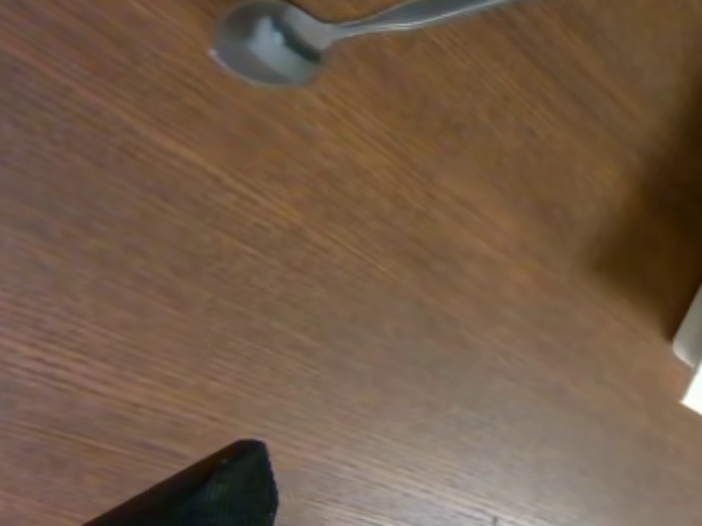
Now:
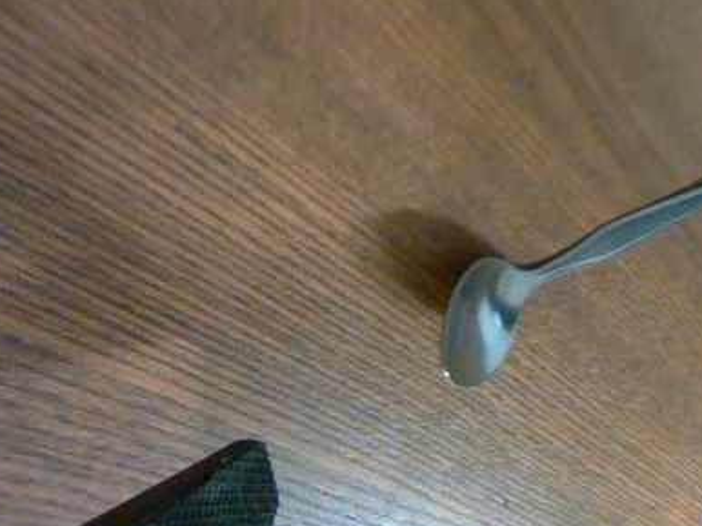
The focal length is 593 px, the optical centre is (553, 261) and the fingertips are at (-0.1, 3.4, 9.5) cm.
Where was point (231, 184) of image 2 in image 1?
out of view
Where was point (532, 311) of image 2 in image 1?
[336, 59]
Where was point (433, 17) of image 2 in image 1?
out of view
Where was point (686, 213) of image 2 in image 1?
[499, 0]
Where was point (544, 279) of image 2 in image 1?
[345, 33]
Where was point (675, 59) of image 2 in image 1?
out of view
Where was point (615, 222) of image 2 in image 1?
out of view
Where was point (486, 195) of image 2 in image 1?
out of view
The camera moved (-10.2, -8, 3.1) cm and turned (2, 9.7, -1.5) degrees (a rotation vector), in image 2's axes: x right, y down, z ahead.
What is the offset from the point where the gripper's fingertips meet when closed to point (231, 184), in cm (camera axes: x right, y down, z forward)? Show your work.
Match in image 1: out of view, so can't triangulate
Estimated depth ≈ 11.2 cm
Right of the camera = (x − centre x) × depth / focal length = (231 − 553) × 11.2 / 593 = -6.1 cm
Down from the camera = (y − centre y) × depth / focal length = (184 − 261) × 11.2 / 593 = -1.5 cm
Offset = (right, down, depth) − fingertips = (-6.1, -1.5, 11.2) − (-0.1, 3.4, 9.5) = (-6.0, -4.9, 1.7) cm
Would the fingertips close on that exact spot? no
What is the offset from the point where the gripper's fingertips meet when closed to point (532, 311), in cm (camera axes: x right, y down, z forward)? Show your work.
Match in image 1: (336, 59)
Lens distortion: small
Corrected for the turn = (336, 59) rotated by (-2, -9.7, 1.5) degrees = (223, 59)
Parallax in x = 223 − 532 = -309 px
Pixels from centre = 223 − 553 = -330 px
Depth = (focal length × move right − pixels from centre × move ahead) / parallax = (593 × (-10.2) − (-330) × 3.1) / (-309) = (-6048.6 − (-1023)) / (-309) = -5025.6 / (-309) = 16.3 cm
Right of the camera = (x − centre x) × depth / focal length = (532 − 553) × 16.3 / 593 = -0.6 cm
Down from the camera = (y − centre y) × depth / focal length = (311 − 261) × 16.3 / 593 = 1.4 cm
Offset = (right, down, depth) − fingertips = (-0.6, 1.4, 16.3) − (-0.1, 3.4, 9.5) = (-0.5, -2.0, 6.8) cm
Would the fingertips close on that exact spot? no
